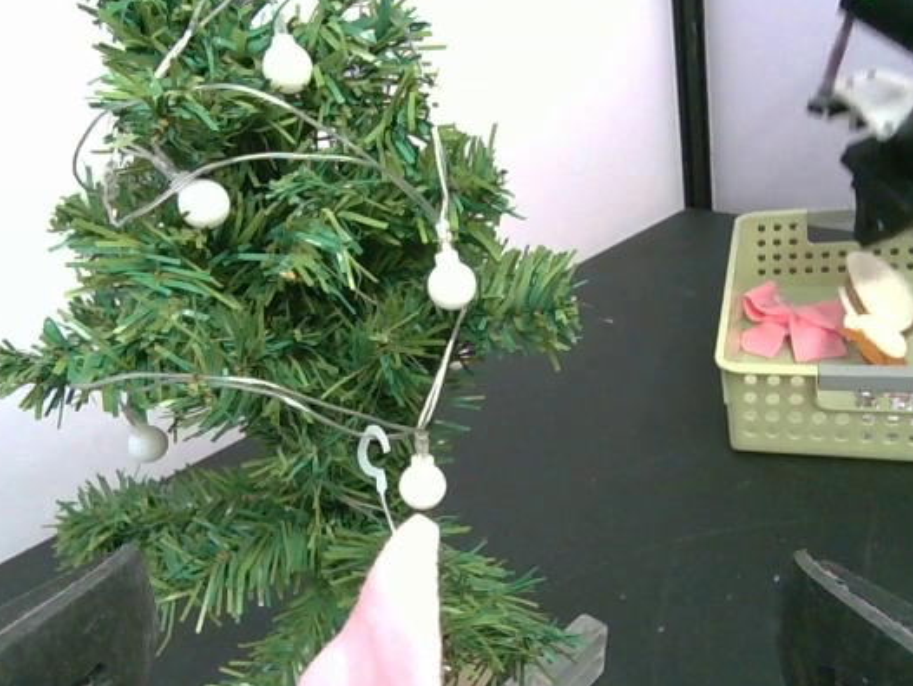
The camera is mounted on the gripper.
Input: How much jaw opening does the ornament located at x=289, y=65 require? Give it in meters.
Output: Best guess: 0.016 meters.
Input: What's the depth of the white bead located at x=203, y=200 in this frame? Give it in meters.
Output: The white bead located at x=203, y=200 sits about 0.206 meters away.
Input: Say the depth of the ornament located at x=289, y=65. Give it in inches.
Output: Close to 8.3 inches.
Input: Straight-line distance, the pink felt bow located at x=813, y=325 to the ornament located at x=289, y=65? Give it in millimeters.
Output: The distance is about 548 millimeters.
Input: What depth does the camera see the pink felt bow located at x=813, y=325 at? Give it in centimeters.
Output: Around 61.1 centimeters.
